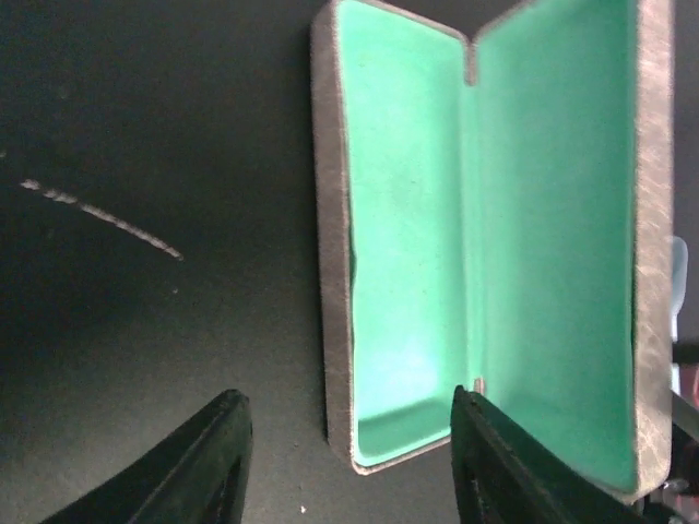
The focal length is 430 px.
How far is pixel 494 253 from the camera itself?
17.9 cm

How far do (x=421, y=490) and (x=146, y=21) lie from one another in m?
0.20

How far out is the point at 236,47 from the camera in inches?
5.32

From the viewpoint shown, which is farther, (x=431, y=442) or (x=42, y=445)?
(x=431, y=442)

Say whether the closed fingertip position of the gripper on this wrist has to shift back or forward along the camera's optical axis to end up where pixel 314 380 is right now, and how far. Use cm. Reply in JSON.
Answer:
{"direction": "forward", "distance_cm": 5.8}

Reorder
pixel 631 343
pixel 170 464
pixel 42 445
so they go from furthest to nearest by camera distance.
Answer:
pixel 631 343 → pixel 42 445 → pixel 170 464

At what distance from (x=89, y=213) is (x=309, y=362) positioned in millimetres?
83

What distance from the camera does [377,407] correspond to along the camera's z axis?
0.17 meters

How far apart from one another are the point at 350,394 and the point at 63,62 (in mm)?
127

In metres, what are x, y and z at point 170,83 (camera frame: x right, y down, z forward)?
(-0.052, -0.053, 0.124)

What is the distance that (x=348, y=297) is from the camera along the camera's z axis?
5.63 inches

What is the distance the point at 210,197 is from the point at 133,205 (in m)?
0.02

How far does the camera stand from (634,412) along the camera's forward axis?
0.428 feet

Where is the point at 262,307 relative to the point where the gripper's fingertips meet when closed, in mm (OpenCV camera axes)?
(-30, -19, 46)

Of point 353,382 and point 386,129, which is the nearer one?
point 353,382

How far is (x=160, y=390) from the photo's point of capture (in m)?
0.12

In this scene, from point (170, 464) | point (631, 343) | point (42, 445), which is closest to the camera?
point (170, 464)

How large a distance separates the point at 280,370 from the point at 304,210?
56mm

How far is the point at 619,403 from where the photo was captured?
0.440 ft

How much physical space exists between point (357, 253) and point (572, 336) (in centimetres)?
8.2

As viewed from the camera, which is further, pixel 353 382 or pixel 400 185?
pixel 400 185

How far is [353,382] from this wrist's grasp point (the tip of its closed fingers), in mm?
52

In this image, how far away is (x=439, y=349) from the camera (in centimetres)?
18.2

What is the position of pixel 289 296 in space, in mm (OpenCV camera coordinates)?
(-21, 11, 147)

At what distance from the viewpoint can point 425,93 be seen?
17.3 centimetres

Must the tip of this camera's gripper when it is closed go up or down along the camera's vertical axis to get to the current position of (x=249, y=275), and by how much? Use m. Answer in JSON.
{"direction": "up", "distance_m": 0.030}

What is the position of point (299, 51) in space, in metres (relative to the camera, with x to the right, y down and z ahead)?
(-0.017, -0.074, 0.148)
